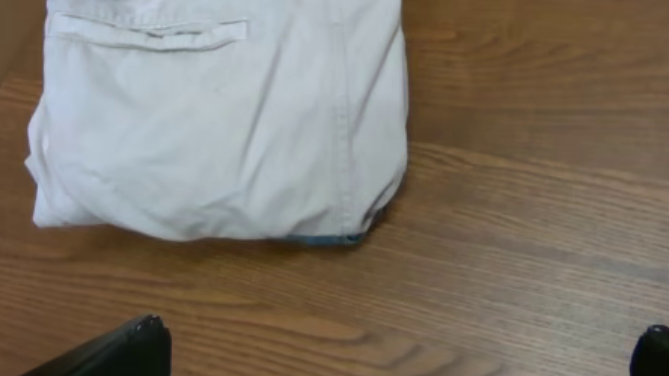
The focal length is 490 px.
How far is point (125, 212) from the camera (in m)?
0.316
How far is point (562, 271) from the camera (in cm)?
36.2
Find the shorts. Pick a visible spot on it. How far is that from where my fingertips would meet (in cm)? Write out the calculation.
Where the fingertips would meet: at (400, 344), depth ≈ 9.5 cm
Shorts: at (217, 124), depth ≈ 32.0 cm
Ahead = object depth − fingertip depth = 32.0 − 9.5 = 22.5 cm
Right of the fingertips ≈ -12.2 cm
Down from the fingertips ≈ -6.5 cm
Total distance = √(ahead² + right² + down²) = √(22.5² + (-12.2)² + (-6.5)²) = 26.4 cm
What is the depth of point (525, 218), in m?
0.382
